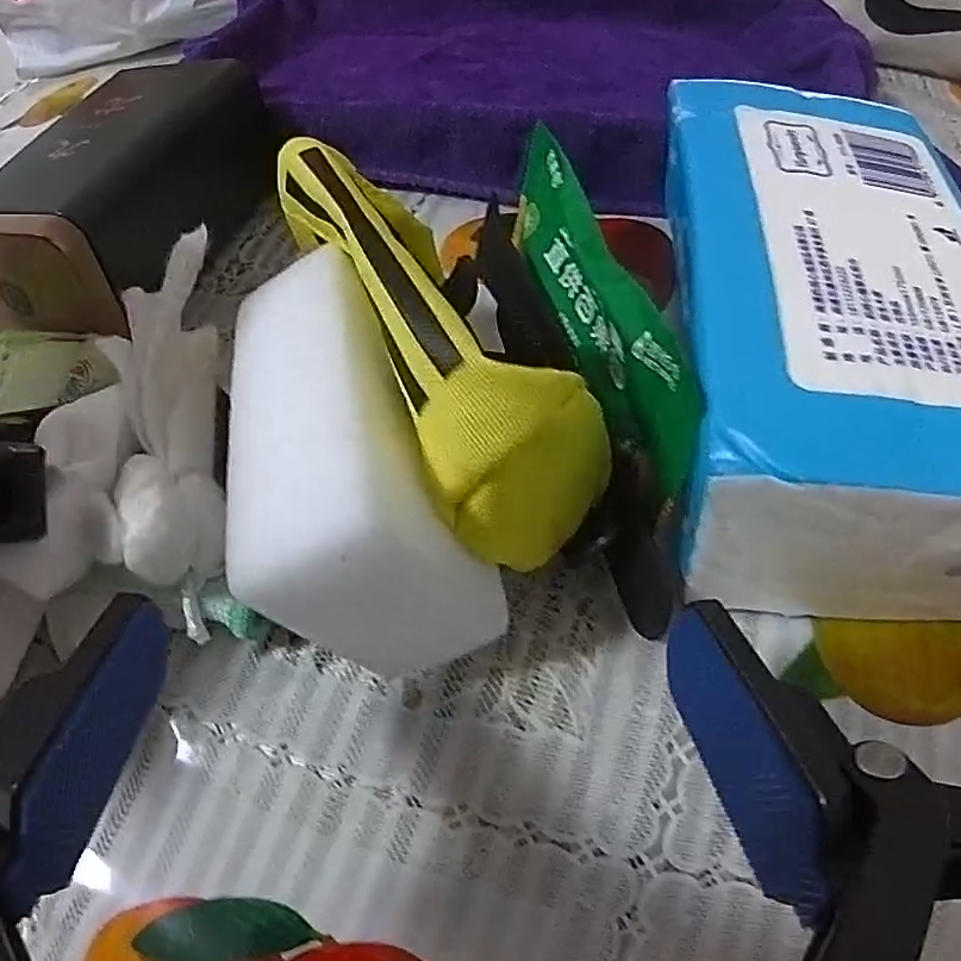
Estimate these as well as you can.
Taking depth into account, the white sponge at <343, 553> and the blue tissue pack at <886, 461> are 9.7 cm apart.
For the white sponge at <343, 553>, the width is 3.7 cm.
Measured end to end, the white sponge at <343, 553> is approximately 8.4 cm.
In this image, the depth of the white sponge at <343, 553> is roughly 11.2 cm.
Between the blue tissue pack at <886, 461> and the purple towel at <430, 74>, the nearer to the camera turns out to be the blue tissue pack.
